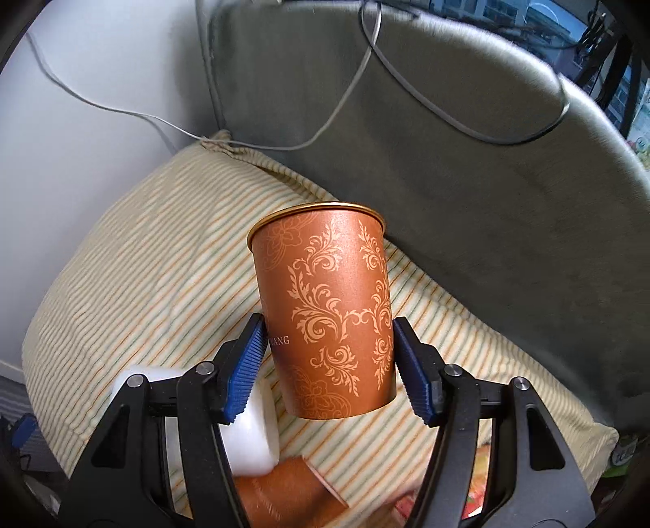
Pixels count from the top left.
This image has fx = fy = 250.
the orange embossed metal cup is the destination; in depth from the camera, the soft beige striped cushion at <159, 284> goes closer
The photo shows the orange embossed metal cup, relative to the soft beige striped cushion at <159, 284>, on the right.
